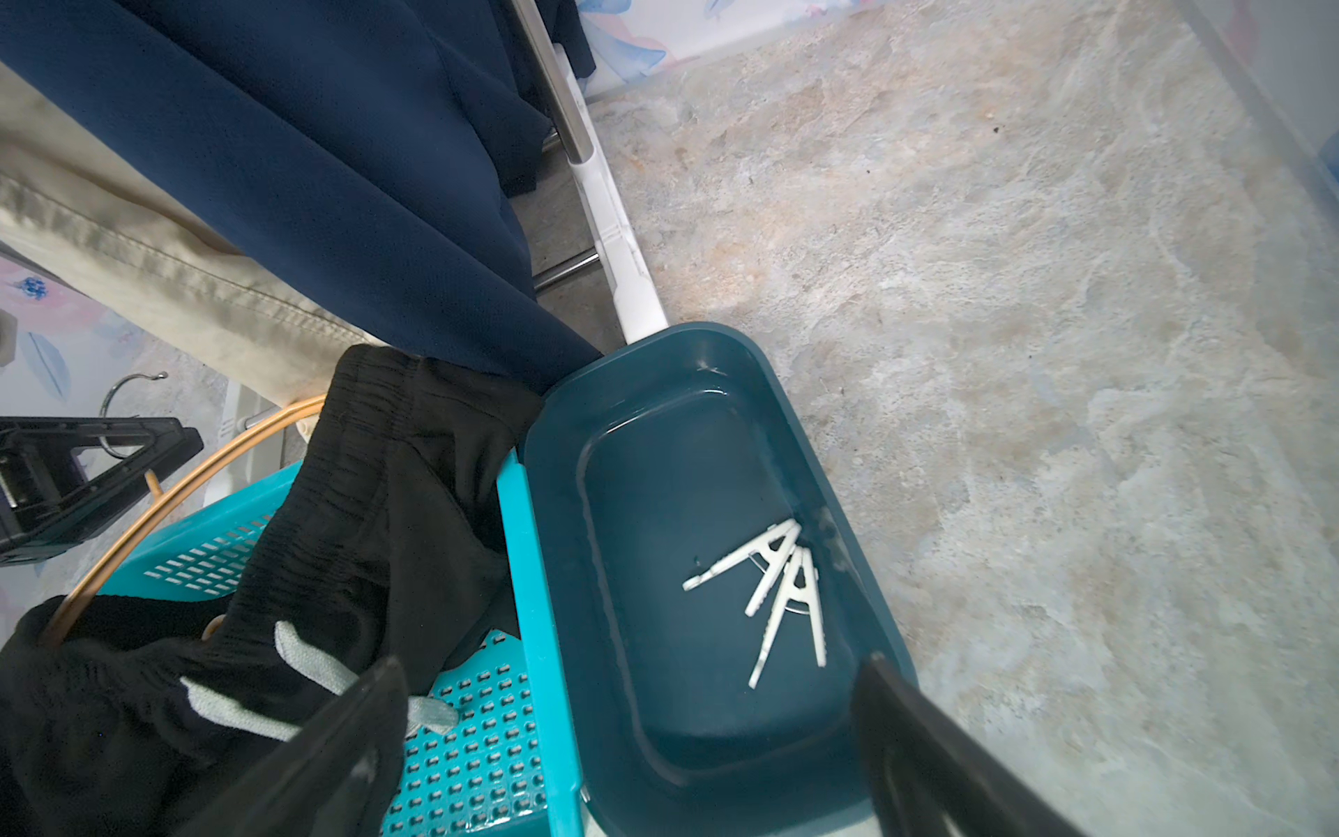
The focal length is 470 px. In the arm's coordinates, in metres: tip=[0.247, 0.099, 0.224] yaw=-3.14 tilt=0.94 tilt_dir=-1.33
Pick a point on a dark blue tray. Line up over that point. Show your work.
Dark blue tray: pixel (667, 457)
Going straight down, the gripper lands at: (751, 665)
Gap right in the picture ≈ -0.048 m
Gap up in the picture ≈ 0.125 m
Picture right, in the arm's axes = (cos(yaw), sin(yaw)) = (cos(-3.14), sin(-3.14)) = (-1.000, -0.002)
Picture up, in the arm's axes = (-sin(yaw), cos(yaw)) = (0.002, -1.000)
Move = gap right * picture right + gap up * picture up = -0.048 * (-1.000, -0.002) + 0.125 * (0.002, -1.000) = (0.048, -0.125) m
Goal = tip + move = (0.247, 0.099) + (0.048, -0.125) = (0.295, -0.026) m
Distance to move = sqrt(0.048^2 + (-0.125)^2) = 0.134 m
Lined up before the move (within 0.02 m)? 0.134 >= 0.02, so no
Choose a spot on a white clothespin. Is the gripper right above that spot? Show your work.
White clothespin: pixel (802, 562)
Going straight down, the gripper lands at: (751, 665)
Gap right in the picture ≈ 0.035 m
Gap up in the picture ≈ 0.053 m
Picture right, in the arm's axes = (cos(yaw), sin(yaw)) = (cos(-3.14), sin(-3.14)) = (-1.000, -0.002)
Picture up, in the arm's axes = (-sin(yaw), cos(yaw)) = (0.002, -1.000)
Move = gap right * picture right + gap up * picture up = 0.035 * (-1.000, -0.002) + 0.053 * (0.002, -1.000) = (-0.035, -0.053) m
Goal = tip + move = (0.247, 0.099) + (-0.035, -0.053) = (0.212, 0.046) m
Distance to move = sqrt((-0.035)^2 + (-0.053)^2) = 0.064 m
Lined up (within 0.02 m)? 0.064 >= 0.02, so no
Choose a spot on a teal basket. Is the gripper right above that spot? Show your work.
Teal basket: pixel (490, 777)
Going straight down, the gripper lands at: (751, 665)
Gap right in the picture ≈ -0.168 m
Gap up in the picture ≈ -0.062 m
Picture right, in the arm's axes = (cos(yaw), sin(yaw)) = (cos(-3.14), sin(-3.14)) = (-1.000, -0.002)
Picture up, in the arm's axes = (-sin(yaw), cos(yaw)) = (0.002, -1.000)
Move = gap right * picture right + gap up * picture up = -0.168 * (-1.000, -0.002) + (-0.062) * (0.002, -1.000) = (0.168, 0.062) m
Goal = tip + move = (0.247, 0.099) + (0.168, 0.062) = (0.415, 0.161) m
Distance to move = sqrt(0.168^2 + 0.062^2) = 0.179 m
Lined up (within 0.02 m)? 0.179 >= 0.02, so no
